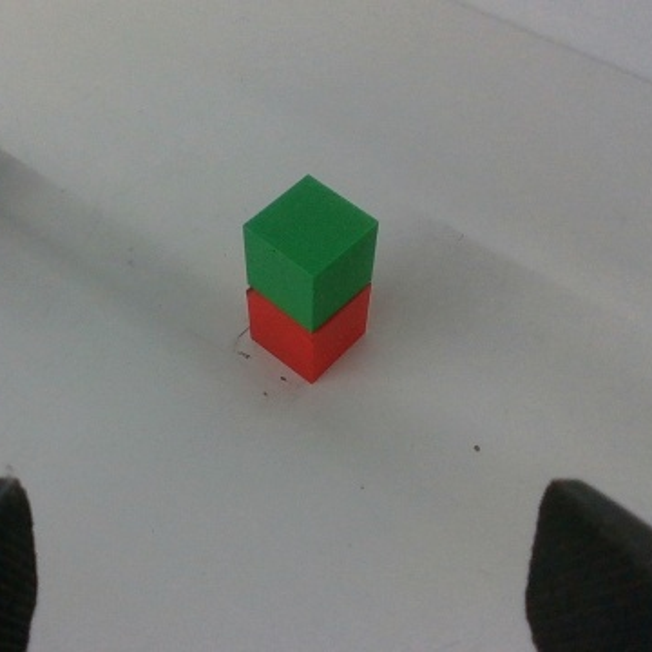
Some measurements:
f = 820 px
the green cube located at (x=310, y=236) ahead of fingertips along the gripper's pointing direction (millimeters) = 303
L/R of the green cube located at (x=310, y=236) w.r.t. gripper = right
